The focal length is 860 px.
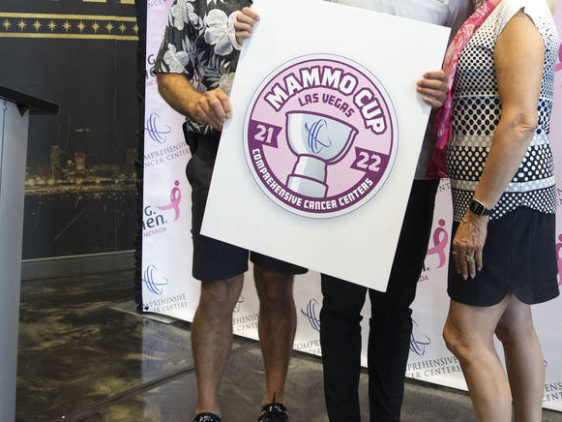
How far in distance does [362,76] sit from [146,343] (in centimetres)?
199

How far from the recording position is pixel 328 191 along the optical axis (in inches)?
81.3

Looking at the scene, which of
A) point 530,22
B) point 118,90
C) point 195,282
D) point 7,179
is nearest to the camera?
point 530,22

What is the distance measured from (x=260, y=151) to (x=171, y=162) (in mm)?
1811

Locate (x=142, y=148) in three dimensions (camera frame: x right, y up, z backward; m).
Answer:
(-0.61, 0.28, -3.94)

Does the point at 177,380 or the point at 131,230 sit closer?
the point at 177,380

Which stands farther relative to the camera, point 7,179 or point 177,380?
point 177,380

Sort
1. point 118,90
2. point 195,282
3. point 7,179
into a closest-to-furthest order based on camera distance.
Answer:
1. point 7,179
2. point 195,282
3. point 118,90

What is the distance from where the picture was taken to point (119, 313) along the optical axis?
161 inches

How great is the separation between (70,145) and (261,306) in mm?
2395

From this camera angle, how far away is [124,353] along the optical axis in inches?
139

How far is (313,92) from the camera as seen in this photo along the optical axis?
2.08m

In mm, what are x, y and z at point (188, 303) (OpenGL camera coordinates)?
(-406, -409, -3961)

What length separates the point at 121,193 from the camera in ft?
15.7

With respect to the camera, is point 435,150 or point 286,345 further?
point 286,345

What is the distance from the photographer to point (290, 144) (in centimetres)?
210

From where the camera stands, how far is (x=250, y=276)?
372 centimetres

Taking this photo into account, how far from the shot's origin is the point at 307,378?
10.6 feet

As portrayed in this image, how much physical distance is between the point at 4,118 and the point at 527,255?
130 centimetres

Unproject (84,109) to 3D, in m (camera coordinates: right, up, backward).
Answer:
(-1.01, 0.53, -4.65)

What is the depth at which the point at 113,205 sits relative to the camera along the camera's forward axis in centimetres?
478

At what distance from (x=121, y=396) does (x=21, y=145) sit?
1.14 meters

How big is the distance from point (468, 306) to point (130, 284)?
284cm
